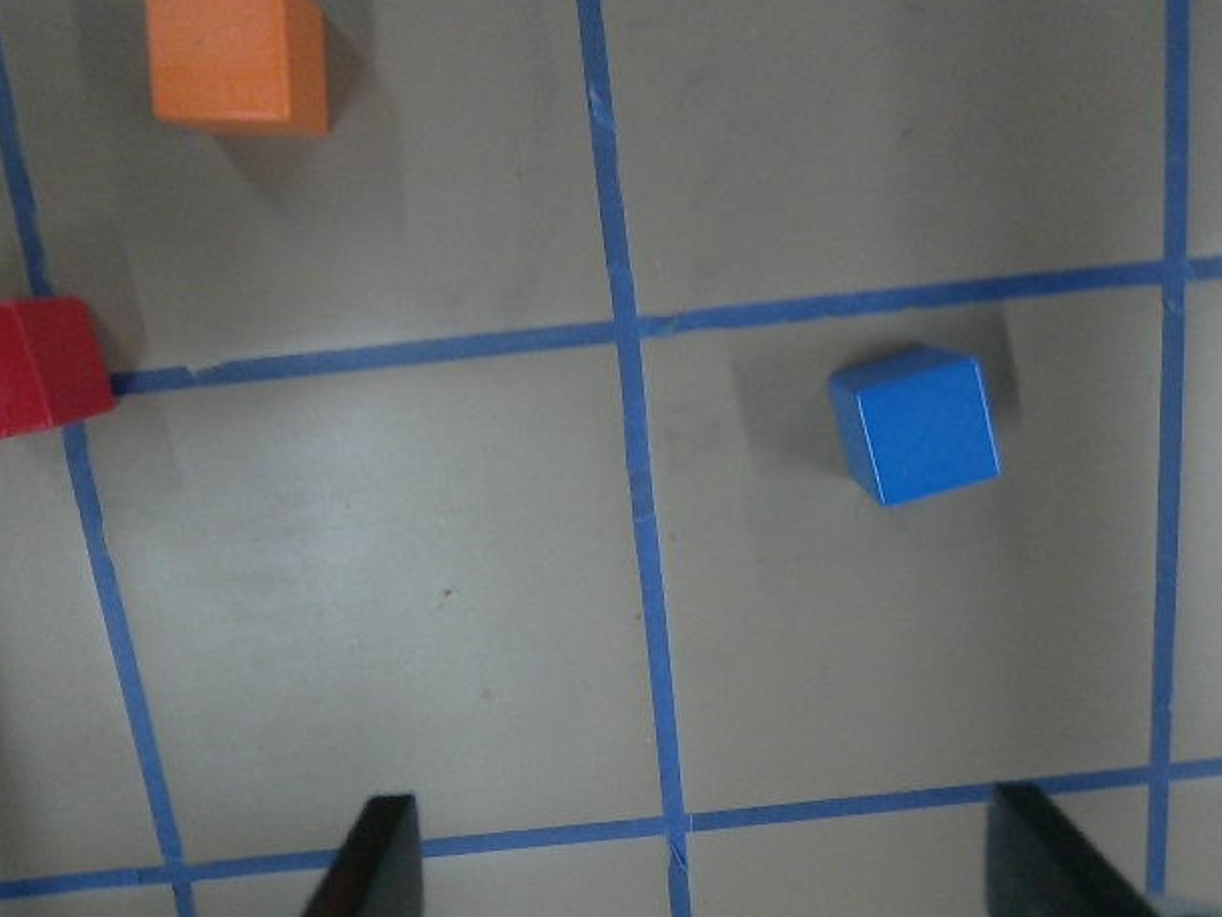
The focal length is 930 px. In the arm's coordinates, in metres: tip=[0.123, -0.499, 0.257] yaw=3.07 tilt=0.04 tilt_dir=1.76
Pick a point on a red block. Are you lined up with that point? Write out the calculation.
Red block: at (47, 382)
Where the gripper would land: (649, 513)
Error right in the picture ≈ -0.234 m
Error up in the picture ≈ 0.068 m
Picture right, in the arm's axes = (cos(yaw), sin(yaw)) = (cos(3.07), sin(3.07)) = (-0.997, 0.072)
Picture up, in the arm's axes = (-sin(yaw), cos(yaw)) = (-0.072, -0.997)
Move = error right × picture right + error up × picture up = -0.234 × (-0.997, 0.072) + 0.068 × (-0.072, -0.997) = (0.228, -0.085) m
Goal = tip + move = (0.123, -0.499) + (0.228, -0.085) = (0.351, -0.584) m
Distance to move = √(0.228² + (-0.085)²) = 0.243 m
Lined up (within 0.02 m)? 0.243 ≥ 0.02, so no
